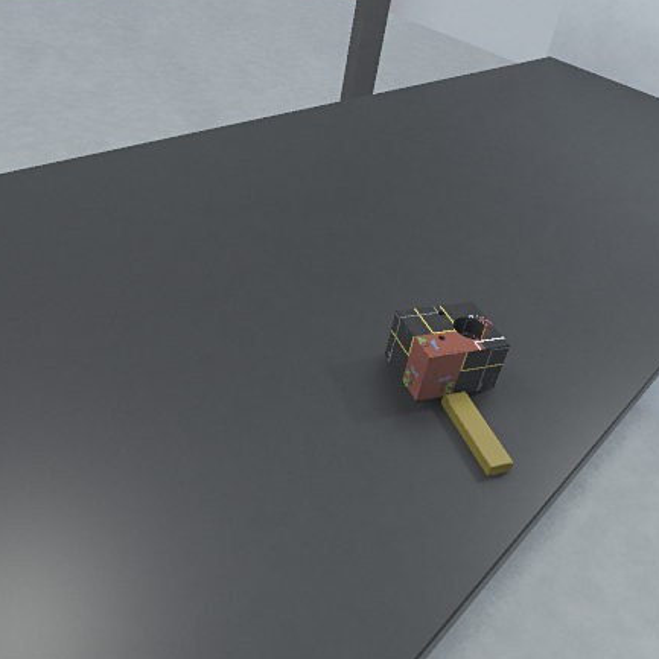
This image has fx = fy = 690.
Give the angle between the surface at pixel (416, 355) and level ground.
approx. 89°
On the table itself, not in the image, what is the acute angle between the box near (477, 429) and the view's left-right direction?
approx. 71°
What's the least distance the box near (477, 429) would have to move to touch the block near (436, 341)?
approx. 7 millimeters
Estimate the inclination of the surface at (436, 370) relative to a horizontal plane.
approx. 90°
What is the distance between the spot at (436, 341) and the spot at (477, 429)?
approx. 91 millimeters
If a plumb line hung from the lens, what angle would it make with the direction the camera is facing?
approx. 53°
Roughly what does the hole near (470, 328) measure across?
approx. 37 millimeters
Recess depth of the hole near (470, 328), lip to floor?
approx. 19 millimeters
